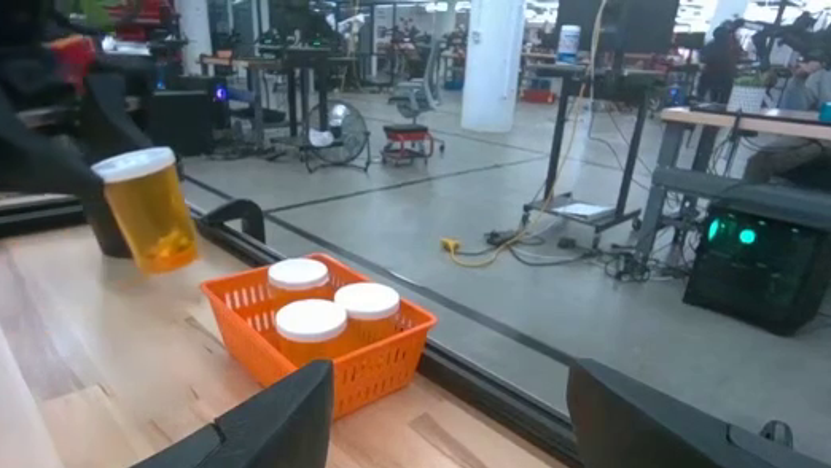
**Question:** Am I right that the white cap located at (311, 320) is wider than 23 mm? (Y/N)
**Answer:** Y

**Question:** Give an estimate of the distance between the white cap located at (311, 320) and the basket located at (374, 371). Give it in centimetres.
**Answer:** About 5.4 cm apart.

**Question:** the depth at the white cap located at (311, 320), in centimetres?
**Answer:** The white cap located at (311, 320) sits about 32.9 cm away.

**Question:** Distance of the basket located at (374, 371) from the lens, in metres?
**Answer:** I'd say 0.342 m.

